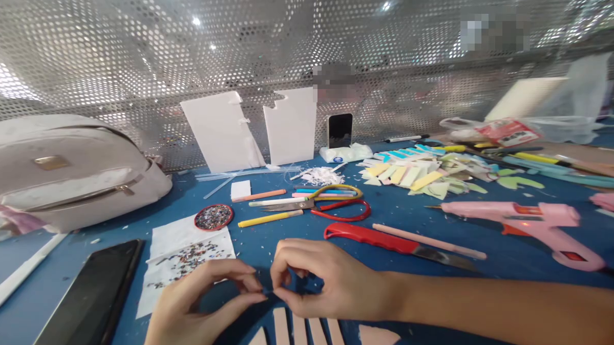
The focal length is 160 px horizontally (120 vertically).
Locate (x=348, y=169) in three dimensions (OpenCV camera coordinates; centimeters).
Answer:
(10.5, -1.2, 46.0)

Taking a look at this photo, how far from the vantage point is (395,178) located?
0.393m

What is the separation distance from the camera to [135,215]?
27.8 cm

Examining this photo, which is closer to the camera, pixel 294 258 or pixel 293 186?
pixel 294 258

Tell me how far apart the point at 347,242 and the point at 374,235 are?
0.041 m

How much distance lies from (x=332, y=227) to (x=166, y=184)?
413 mm

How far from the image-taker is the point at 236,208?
0.317 metres

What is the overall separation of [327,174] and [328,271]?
28.4 cm

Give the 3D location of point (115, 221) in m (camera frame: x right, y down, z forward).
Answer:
(-0.399, 0.139, 0.260)

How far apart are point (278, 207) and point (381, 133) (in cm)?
50.9

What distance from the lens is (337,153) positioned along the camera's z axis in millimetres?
488

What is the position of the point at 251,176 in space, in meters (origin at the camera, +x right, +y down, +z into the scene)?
(-0.151, 0.015, 0.414)

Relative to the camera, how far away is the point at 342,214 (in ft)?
1.064

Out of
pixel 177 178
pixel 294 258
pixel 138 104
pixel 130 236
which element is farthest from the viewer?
pixel 177 178

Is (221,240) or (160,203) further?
(160,203)

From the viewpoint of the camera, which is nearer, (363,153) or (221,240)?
(221,240)

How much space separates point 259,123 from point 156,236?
16.06 inches

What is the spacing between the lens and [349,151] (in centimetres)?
49.5

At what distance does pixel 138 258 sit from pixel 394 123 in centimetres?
82.9

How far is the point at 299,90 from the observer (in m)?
0.376

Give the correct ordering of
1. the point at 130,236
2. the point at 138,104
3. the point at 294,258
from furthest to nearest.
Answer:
1. the point at 138,104
2. the point at 130,236
3. the point at 294,258

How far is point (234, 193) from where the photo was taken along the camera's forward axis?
0.355 m

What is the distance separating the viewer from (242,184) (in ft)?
1.255
